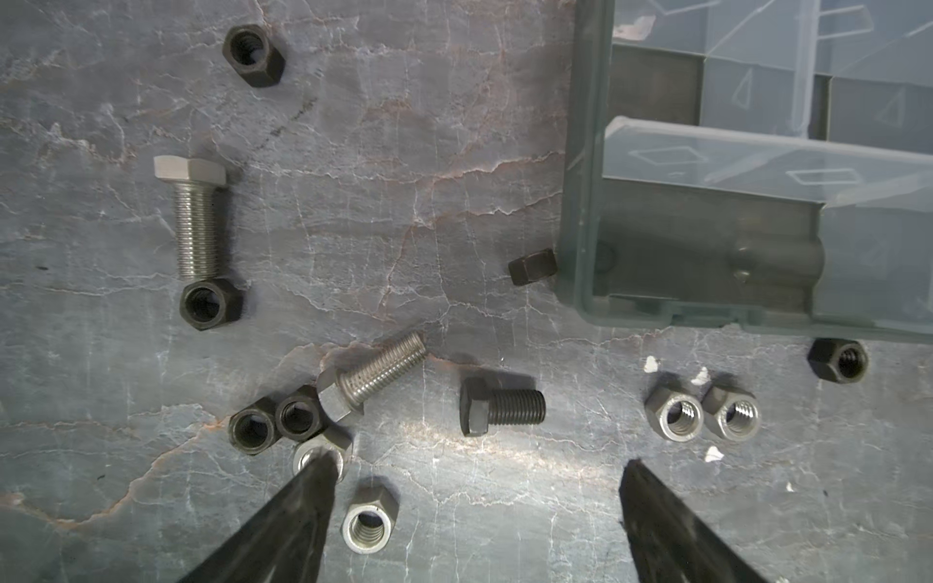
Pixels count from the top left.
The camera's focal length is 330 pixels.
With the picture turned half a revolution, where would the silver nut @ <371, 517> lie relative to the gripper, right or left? right
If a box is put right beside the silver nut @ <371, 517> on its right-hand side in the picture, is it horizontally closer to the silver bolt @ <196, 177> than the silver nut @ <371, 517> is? no
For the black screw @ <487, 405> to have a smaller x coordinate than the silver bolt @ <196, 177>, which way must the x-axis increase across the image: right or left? left
